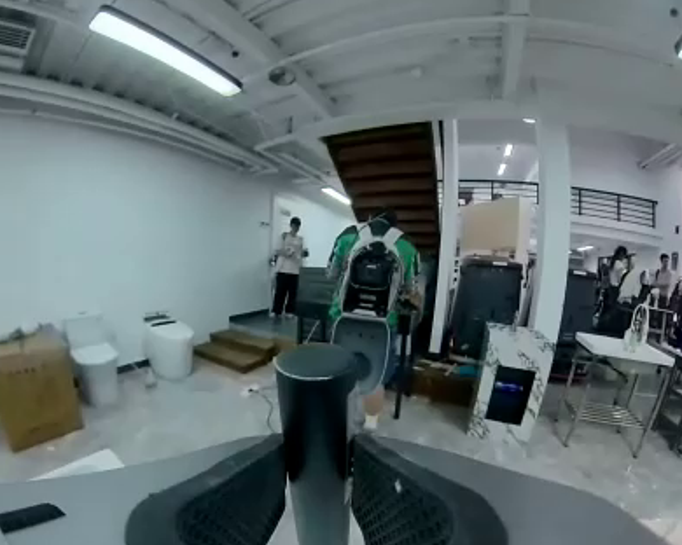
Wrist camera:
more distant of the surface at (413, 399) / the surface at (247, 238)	surface at (247, 238)
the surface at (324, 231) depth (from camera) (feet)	20.4
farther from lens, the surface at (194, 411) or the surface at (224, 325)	surface at (224, 325)
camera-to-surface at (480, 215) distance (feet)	12.2
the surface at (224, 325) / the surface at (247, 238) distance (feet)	4.5
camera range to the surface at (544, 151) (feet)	6.3
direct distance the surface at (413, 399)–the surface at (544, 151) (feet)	8.1
